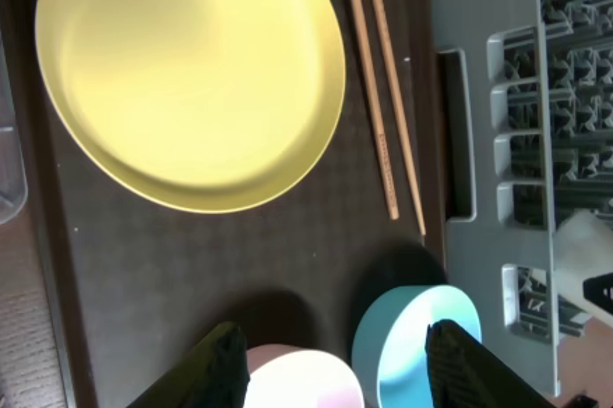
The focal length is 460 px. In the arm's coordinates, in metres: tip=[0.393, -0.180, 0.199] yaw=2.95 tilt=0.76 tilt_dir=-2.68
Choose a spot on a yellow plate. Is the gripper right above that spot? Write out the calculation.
Yellow plate: at (190, 45)
Where the gripper would land: (115, 234)
Error right in the image ≈ 0.041 m
Error up in the image ≈ 0.113 m
Image right, in the arm's axes = (cos(yaw), sin(yaw)) = (cos(2.95), sin(2.95)) = (-0.982, 0.190)
Image up, in the arm's axes = (-sin(yaw), cos(yaw)) = (-0.190, -0.982)
Move = error right × image right + error up × image up = 0.041 × (-0.982, 0.190) + 0.113 × (-0.190, -0.982) = (-0.062, -0.103) m
Goal = tip + move = (0.393, -0.180) + (-0.062, -0.103) = (0.331, -0.283) m
Distance to move = √((-0.062)² + (-0.103)²) = 0.120 m
Lined up (within 0.02 m)? 0.120 ≥ 0.02, so no
